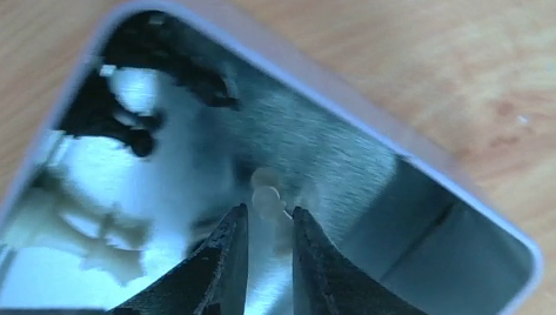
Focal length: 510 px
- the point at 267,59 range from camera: 13.3 cm
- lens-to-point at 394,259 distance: 17.4 cm
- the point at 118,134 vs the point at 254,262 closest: The point at 118,134
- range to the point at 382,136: 14.3 cm
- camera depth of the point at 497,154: 16.4 cm
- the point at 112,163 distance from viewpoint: 15.5 cm
